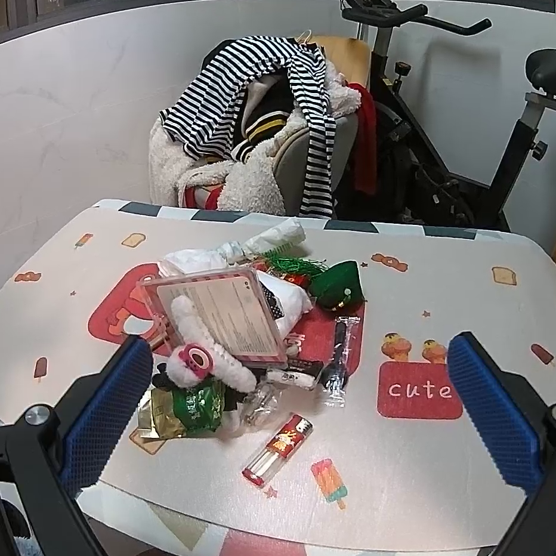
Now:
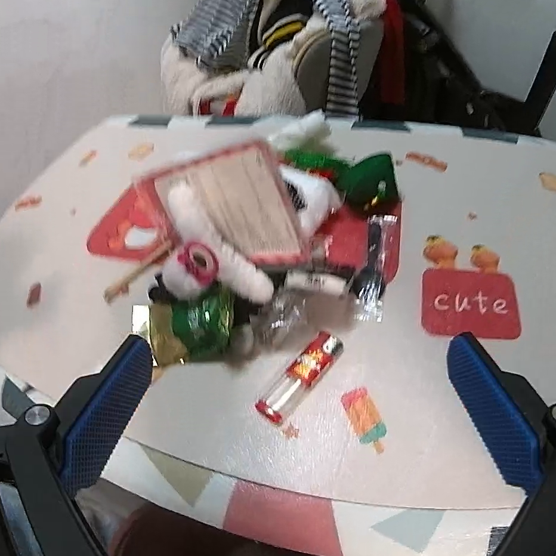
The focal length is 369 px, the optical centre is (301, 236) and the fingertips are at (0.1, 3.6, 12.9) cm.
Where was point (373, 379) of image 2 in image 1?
[336, 453]
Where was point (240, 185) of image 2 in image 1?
[230, 300]
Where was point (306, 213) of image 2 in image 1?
[282, 319]
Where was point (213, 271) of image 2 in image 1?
[208, 367]
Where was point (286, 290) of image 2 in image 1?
[266, 383]
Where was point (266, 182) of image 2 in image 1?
[251, 300]
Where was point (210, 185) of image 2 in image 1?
[205, 298]
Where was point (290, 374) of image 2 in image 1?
[269, 448]
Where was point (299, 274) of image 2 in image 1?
[277, 371]
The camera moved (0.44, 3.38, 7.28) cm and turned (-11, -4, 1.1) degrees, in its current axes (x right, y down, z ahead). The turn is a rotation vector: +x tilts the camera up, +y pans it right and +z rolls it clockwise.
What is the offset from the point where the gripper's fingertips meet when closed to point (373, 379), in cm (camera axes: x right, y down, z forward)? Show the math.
In image 1: (336, 453)
Lens distortion: too large to triangulate
Estimated depth ~ 26.4 cm
Right of the camera ~ 5.5 cm
Down from the camera ~ 11.0 cm
Offset = (right, down, depth) - fingertips = (5.5, 11.0, 26.4) - (0.1, 3.6, 12.9) = (5.4, 7.4, 13.5) cm
Between the fingers? no
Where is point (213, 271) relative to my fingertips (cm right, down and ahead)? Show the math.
In image 1: (208, 367)
Lens distortion: too large to triangulate
Estimated depth ~ 27.1 cm
Right of the camera = (x - centre x) * depth / focal length = (213 - 301) * 27.1 / 369 = -6.5 cm
Down from the camera = (y - centre y) * depth / focal length = (271 - 236) * 27.1 / 369 = 2.6 cm
Offset = (right, down, depth) - fingertips = (-6.5, 2.6, 27.1) - (0.1, 3.6, 12.9) = (-6.6, -1.0, 14.2) cm
Between the fingers? no
